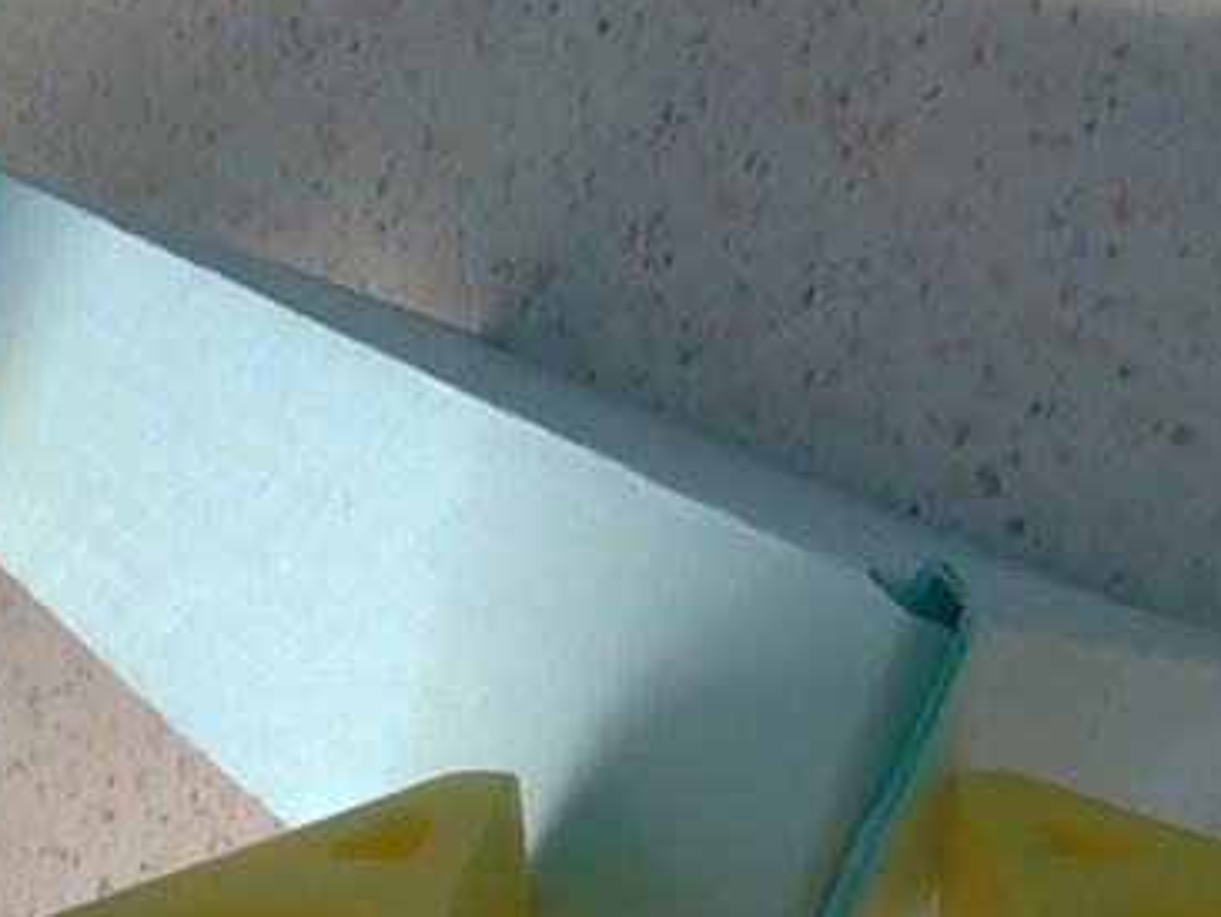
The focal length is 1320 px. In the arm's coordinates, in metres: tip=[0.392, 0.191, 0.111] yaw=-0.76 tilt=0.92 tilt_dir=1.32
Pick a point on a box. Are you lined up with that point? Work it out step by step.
Box: pixel (406, 507)
Going straight down, the gripper lands at: (726, 838)
Error right in the image: about -0.030 m
Error up in the image: about 0.027 m
Image right, in the arm's axes = (cos(yaw), sin(yaw)) = (cos(-0.76), sin(-0.76)) = (0.725, -0.689)
Image up, in the arm's axes = (-sin(yaw), cos(yaw)) = (0.689, 0.725)
Move = error right * image right + error up * image up = -0.030 * (0.725, -0.689) + 0.027 * (0.689, 0.725) = (-0.003, 0.040) m
Goal = tip + move = (0.392, 0.191) + (-0.003, 0.040) = (0.389, 0.231) m
Distance to move = sqrt((-0.003)^2 + 0.040^2) = 0.040 m
Lined up (within 0.02 m)? 0.040 >= 0.02, so no
